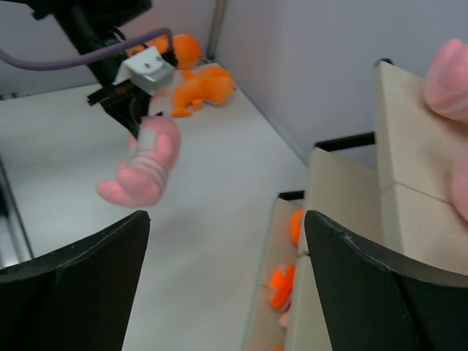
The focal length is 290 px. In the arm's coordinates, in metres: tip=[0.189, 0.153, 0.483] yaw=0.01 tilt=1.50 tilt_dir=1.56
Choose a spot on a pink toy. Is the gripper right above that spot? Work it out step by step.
Pink toy: pixel (139, 186)
Where the gripper would land: (160, 334)
Offset right in the picture ≈ -0.068 m
Offset up in the picture ≈ 0.149 m
Picture right, in the arm's axes = (cos(yaw), sin(yaw)) = (cos(0.01), sin(0.01)) = (1.000, 0.010)
Picture up, in the arm's axes = (-sin(yaw), cos(yaw)) = (-0.010, 1.000)
Move = offset right × picture right + offset up × picture up = -0.068 × (1.000, 0.010) + 0.149 × (-0.010, 1.000) = (-0.069, 0.148) m
Target = tip + move = (0.189, 0.153) + (-0.069, 0.148) = (0.120, 0.301) m
Distance to move = √((-0.069)² + 0.148²) = 0.163 m
Lined up (within 0.02 m)? 0.163 ≥ 0.02, so no
